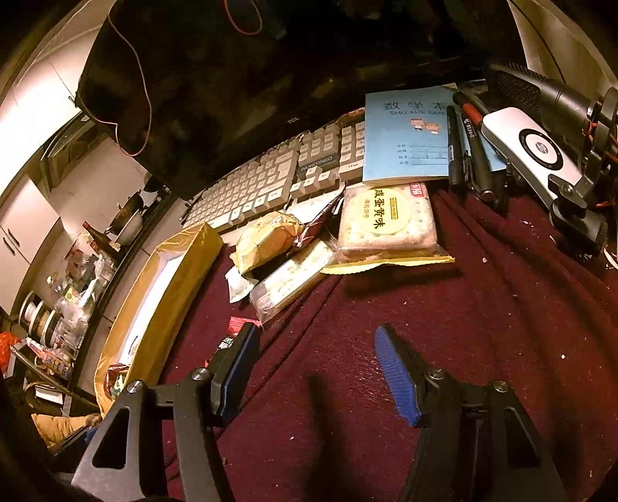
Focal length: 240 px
The front-to-back separation from the spot at pixel 354,445 back to the spot at pixel 323,369 is 3.9 cm.
The front-to-back separation from the spot at pixel 498,189 back to the spot at pixel 347,119 is 15.5 cm.
The front-to-back separation from the spot at pixel 450,214 back to the spot at pixel 245,69 is 8.1 cm.
The camera sees the spot at pixel 176,211 at a depth of 110.0 cm.
The actual distance between the spot at pixel 176,211 and the spot at pixel 354,445 is close to 131.7 cm.
The direct distance between the spot at pixel 450,214 and the spot at pixel 498,189 works out to 4.2 cm.
